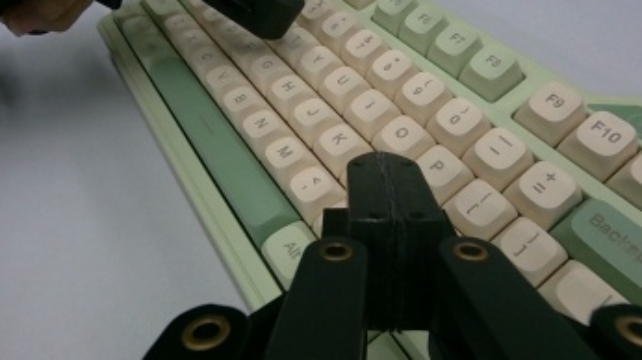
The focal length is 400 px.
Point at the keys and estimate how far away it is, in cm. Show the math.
Position in the image: (342, 143)
Edges: (326, 164), (356, 134)
Span in pixels = √((356 - 326)² + (164 - 134)²) = 42 px
Physical span ≈ 1.6 cm
Depth = focal length × physical span / span in pixels = 400 × 1.6 / 42 = 15.2 cm
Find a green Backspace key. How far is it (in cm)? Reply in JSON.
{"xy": [633, 257], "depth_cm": 10.9}
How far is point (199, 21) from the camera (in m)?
0.217
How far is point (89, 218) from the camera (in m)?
0.183
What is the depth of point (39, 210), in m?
0.189
